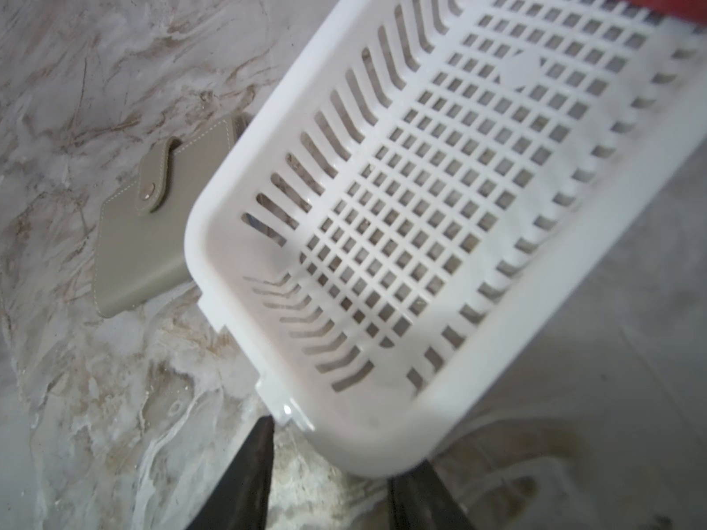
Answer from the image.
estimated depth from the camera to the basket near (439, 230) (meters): 0.115
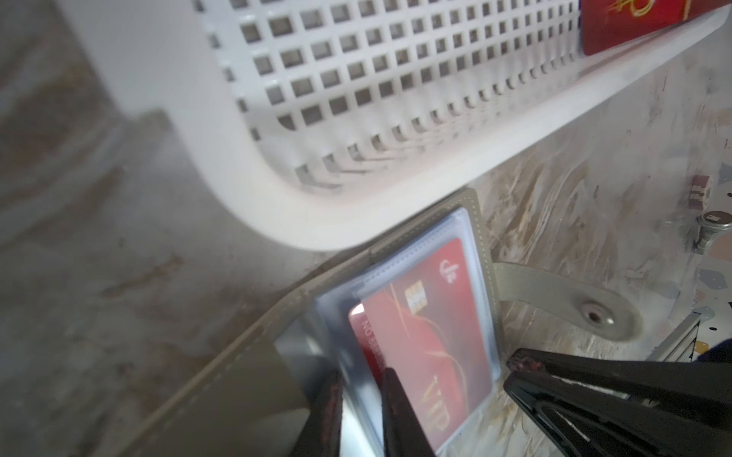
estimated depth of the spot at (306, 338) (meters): 0.085
